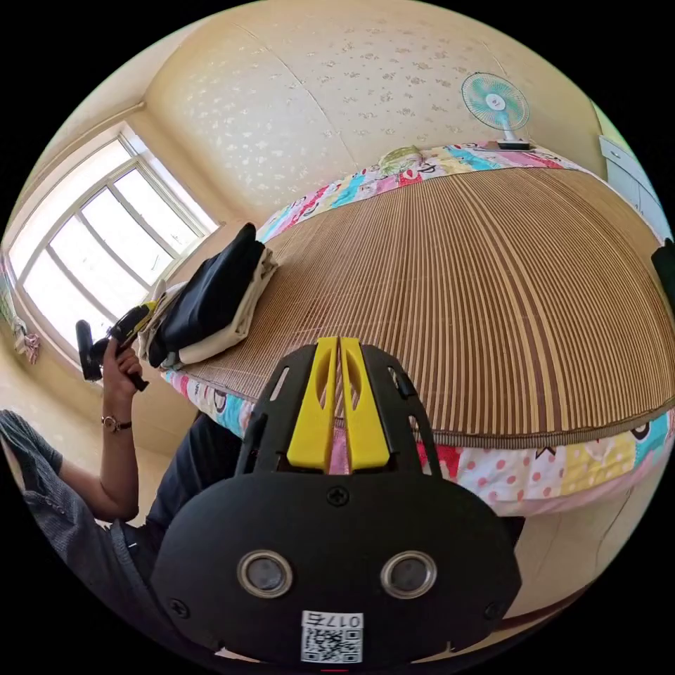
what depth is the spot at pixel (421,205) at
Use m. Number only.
0.488
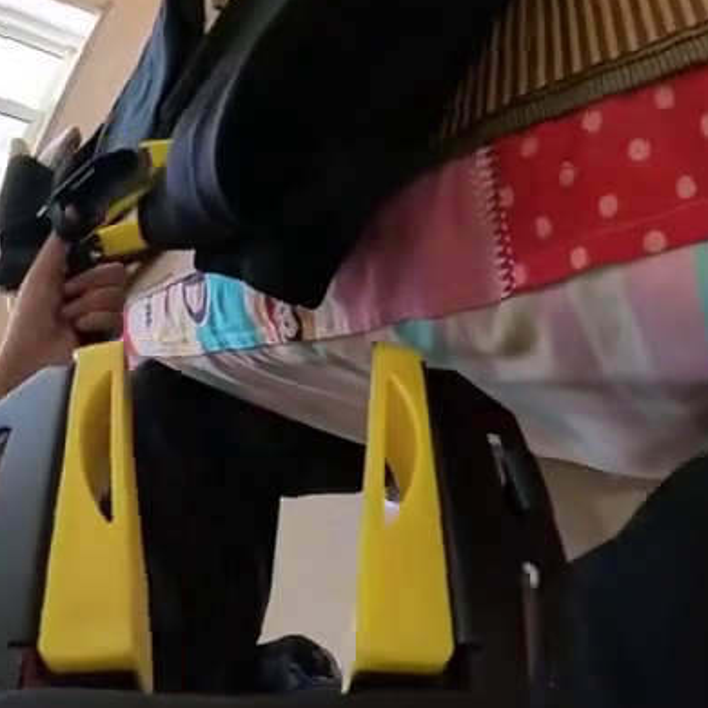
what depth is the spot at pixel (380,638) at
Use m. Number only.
0.064
